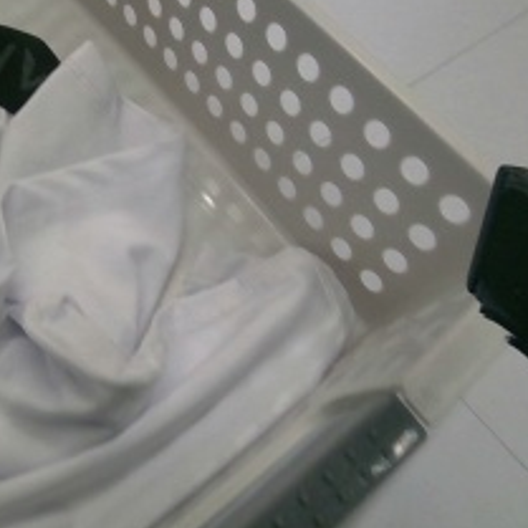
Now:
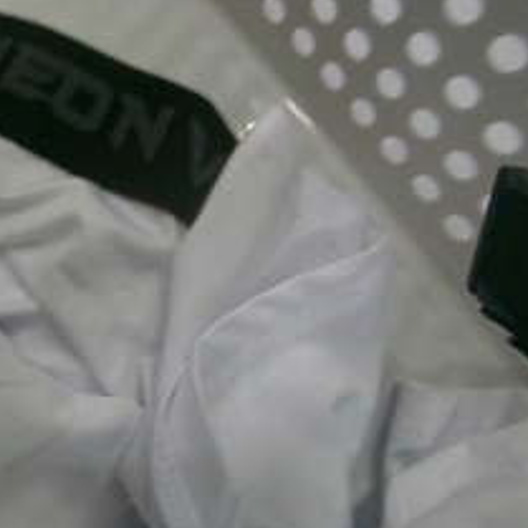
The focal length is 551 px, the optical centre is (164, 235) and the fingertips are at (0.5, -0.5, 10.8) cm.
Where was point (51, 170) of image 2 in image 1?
out of view
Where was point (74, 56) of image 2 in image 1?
out of view
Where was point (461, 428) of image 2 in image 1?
[237, 273]
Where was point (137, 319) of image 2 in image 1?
out of view
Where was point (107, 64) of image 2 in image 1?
out of view
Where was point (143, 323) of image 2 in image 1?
out of view
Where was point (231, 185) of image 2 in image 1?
[48, 91]
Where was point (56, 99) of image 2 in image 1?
out of view
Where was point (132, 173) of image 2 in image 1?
out of view
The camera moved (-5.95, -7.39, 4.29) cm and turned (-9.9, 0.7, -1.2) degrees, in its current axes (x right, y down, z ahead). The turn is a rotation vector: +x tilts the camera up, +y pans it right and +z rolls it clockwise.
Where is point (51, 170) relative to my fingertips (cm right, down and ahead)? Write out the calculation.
Same point in image 1: out of view, so can't triangulate
Depth ≈ 14.5 cm
Right of the camera = (x − centre x) × depth ÷ focal length = (51 − 164) × 14.5 ÷ 551 = -3.0 cm
Down from the camera = (y − centre y) × depth ÷ focal length = (170 − 235) × 14.5 ÷ 551 = -1.7 cm
Offset = (right, down, depth) − fingertips = (-3.0, -1.7, 14.5) − (0.5, -0.5, 10.8) = (-3.5, -1.2, 3.7) cm
Between the fingers? no
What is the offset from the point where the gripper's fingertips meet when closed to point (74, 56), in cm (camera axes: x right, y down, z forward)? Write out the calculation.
Same point in image 1: out of view, so can't triangulate
Depth ≈ 15.3 cm
Right of the camera = (x − centre x) × depth ÷ focal length = (74 − 164) × 15.3 ÷ 551 = -2.5 cm
Down from the camera = (y − centre y) × depth ÷ focal length = (56 − 235) × 15.3 ÷ 551 = -5.0 cm
Offset = (right, down, depth) − fingertips = (-2.5, -5.0, 15.3) − (0.5, -0.5, 10.8) = (-3.0, -4.5, 4.5) cm
Between the fingers? no
